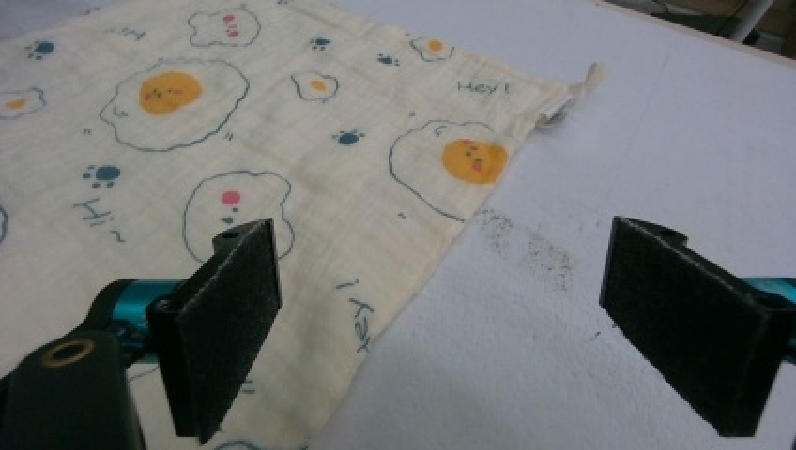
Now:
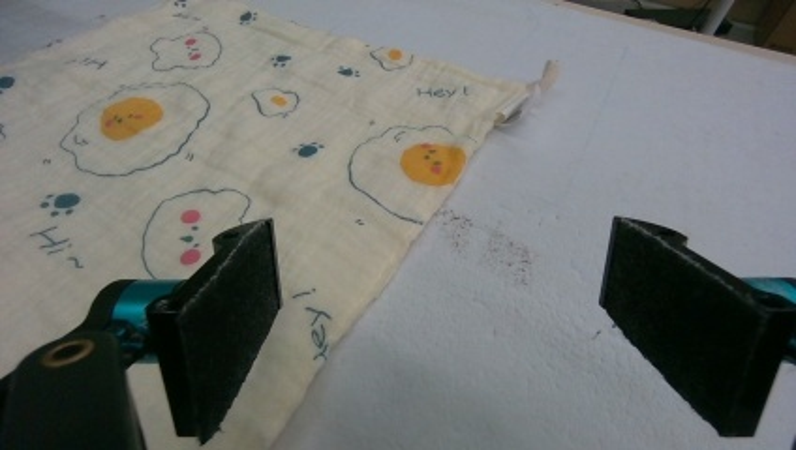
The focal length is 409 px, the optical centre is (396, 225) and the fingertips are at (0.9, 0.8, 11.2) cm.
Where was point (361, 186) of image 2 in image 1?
[402, 179]
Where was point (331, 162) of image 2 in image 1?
[372, 152]
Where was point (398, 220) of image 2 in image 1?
[441, 216]
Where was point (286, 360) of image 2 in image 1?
[331, 351]
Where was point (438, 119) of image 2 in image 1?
[479, 116]
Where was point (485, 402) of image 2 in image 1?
[524, 406]
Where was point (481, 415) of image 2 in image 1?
[521, 418]
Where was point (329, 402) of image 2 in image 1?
[371, 395]
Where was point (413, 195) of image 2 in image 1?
[455, 192]
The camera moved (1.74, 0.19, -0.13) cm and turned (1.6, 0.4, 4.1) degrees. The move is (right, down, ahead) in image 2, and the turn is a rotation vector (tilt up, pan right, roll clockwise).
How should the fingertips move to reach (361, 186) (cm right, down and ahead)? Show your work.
In image 1: (402, 179)
Lens distortion: small
Without the rotation = (402, 179) rotated by (-1.6, -0.4, -4.1) degrees = (396, 190)
Shift in x = 396 - 361 = 35 px
Pixels from centre = 396 - 396 = 0 px
Depth = (focal length * move right - pixels from centre * move ahead) / shift = (409 * 1.74 - 0 * (-0.13)) / 35 = (711.66 - 0) / 35 = 711.66 / 35 = 20.3 cm
Right of the camera = (x - centre x) * depth / focal length = (361 - 396) * 20.3 / 409 = -1.7 cm
Down from the camera = (y - centre y) * depth / focal length = (186 - 225) * 20.3 / 409 = -1.9 cm
From the fingertips = (right, down, depth) - fingertips = (-1.7, -1.9, 20.3) - (0.9, 0.8, 11.2) = (-2.6, -2.7, 9.1) cm
Would closing now pinch that exact spot? no
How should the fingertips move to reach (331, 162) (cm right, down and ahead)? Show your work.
In image 1: (372, 152)
Lens distortion: small
Without the rotation = (372, 152) rotated by (-1.6, -0.4, -4.1) degrees = (365, 166)
Shift in x = 365 - 331 = 34 px
Pixels from centre = 365 - 396 = -31 px
Depth = (focal length * move right - pixels from centre * move ahead) / shift = (409 * 1.74 - (-31) * (-0.13)) / 34 = (711.66 - 4.03) / 34 = 707.63 / 34 = 20.8 cm
Right of the camera = (x - centre x) * depth / focal length = (331 - 396) * 20.8 / 409 = -3.3 cm
Down from the camera = (y - centre y) * depth / focal length = (162 - 225) * 20.8 / 409 = -3.2 cm
From the fingertips = (right, down, depth) - fingertips = (-3.3, -3.2, 20.8) - (0.9, 0.8, 11.2) = (-4.2, -4.0, 9.6) cm
Would closing now pinch that exact spot? no
